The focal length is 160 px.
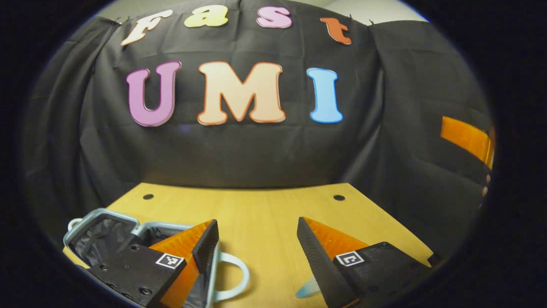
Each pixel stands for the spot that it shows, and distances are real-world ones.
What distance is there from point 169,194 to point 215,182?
0.221 metres

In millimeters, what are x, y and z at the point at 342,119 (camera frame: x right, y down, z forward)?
(330, -180, 684)

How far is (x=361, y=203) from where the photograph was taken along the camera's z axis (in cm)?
56.4

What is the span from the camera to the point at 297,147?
0.682 meters

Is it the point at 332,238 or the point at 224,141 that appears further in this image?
the point at 224,141

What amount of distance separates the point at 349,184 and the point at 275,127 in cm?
50.3

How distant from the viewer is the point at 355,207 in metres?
0.539

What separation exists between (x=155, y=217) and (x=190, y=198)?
18.0 centimetres

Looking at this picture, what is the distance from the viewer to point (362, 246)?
80 mm

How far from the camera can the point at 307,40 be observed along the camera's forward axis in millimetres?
565

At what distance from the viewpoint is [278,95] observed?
1.971 ft

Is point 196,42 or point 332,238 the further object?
point 196,42

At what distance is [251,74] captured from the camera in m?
0.557

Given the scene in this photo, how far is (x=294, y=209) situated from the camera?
0.545 meters

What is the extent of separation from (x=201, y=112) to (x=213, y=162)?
0.810 ft

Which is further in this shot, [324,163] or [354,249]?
[324,163]

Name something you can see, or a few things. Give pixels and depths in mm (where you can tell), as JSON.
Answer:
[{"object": "looped handle", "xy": [239, 282]}, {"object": "suitcase", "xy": [96, 214]}, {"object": "wooden table", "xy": [256, 210], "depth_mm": 535}]

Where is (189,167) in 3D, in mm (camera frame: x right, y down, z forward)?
(-367, 70, 623)
